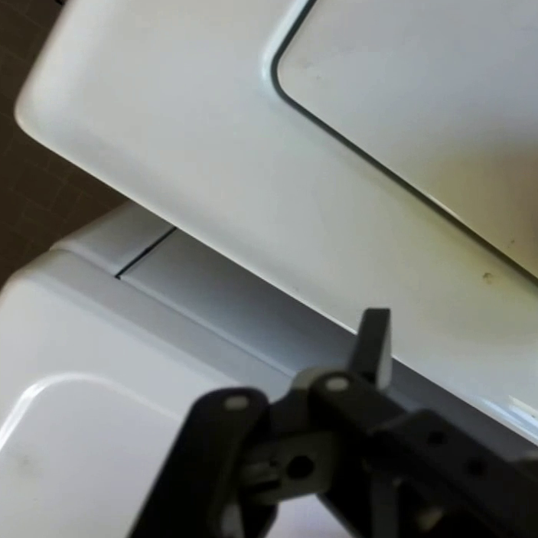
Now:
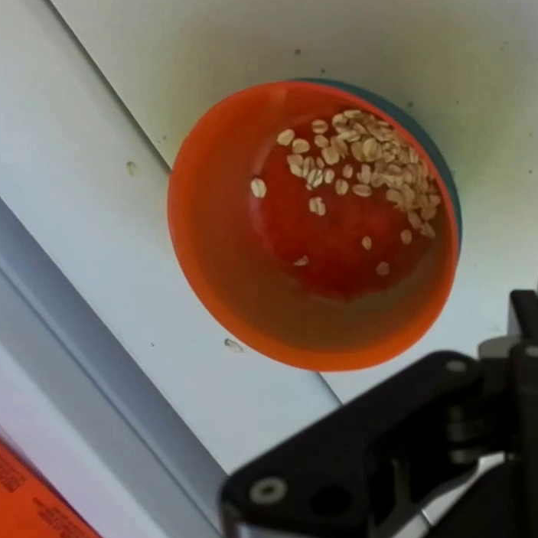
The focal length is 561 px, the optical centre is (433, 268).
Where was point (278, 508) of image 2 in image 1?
on the gripper
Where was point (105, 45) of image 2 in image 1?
[447, 185]
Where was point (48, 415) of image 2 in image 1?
hidden
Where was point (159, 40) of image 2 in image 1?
[495, 161]
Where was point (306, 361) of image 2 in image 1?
out of view
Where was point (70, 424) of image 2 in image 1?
hidden
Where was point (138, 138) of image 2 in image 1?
[488, 251]
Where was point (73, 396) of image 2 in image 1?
hidden
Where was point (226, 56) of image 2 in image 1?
out of view
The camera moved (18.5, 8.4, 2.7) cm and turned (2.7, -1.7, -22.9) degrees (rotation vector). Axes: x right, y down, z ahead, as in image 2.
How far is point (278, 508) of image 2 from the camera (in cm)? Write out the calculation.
Match in image 1: it moves with the camera, so can't triangulate
Estimated depth: about 8.2 cm
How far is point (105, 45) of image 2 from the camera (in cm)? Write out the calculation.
Match in image 1: (447, 185)
Lens distortion: small
Corrected for the turn = (447, 185) rotated by (-2.7, 1.7, 22.9) degrees = (489, 226)
Shift in x = 489 - 105 = 384 px
Pixels from centre = 489 - 433 = 56 px
Depth = (focal length * move right - pixels from centre * move ahead) / shift = (561 * 18.5 - 56 * 2.7) / 384 = (10378.5 - 151.2) / 384 = 10227.3 / 384 = 26.6 cm
